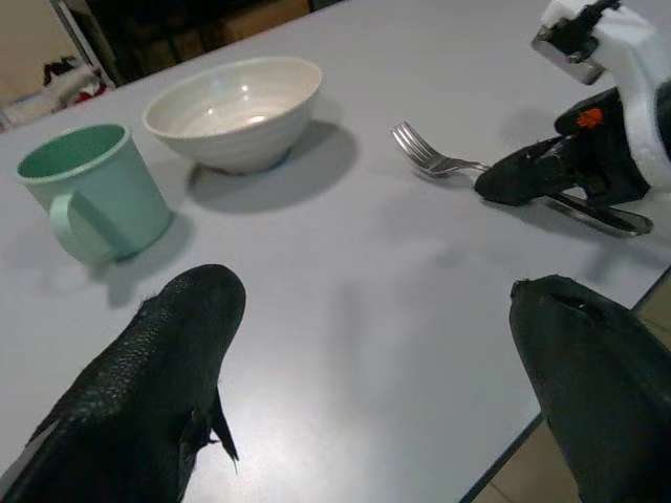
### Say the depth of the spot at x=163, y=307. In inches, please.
2.9 in

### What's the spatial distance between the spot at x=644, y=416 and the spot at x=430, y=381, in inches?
6.1 in

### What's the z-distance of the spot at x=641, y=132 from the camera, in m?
0.190 m

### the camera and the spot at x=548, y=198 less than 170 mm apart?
nope

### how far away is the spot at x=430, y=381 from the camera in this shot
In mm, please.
210 mm

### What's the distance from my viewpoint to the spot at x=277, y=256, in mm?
295 mm

